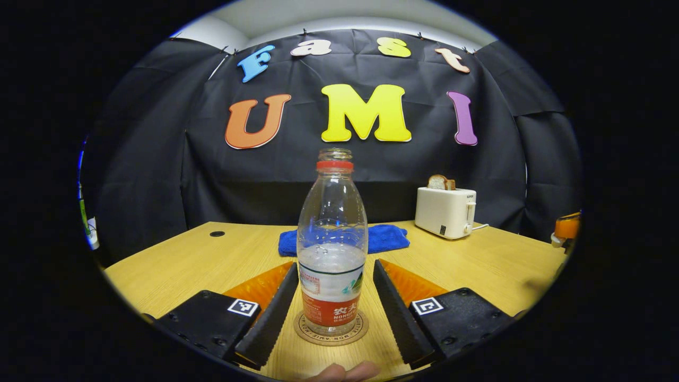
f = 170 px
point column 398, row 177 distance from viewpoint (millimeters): 560
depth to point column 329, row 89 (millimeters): 541
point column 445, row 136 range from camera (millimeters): 545
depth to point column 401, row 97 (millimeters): 538
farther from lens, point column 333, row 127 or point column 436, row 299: point column 333, row 127
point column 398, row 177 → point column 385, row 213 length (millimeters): 155
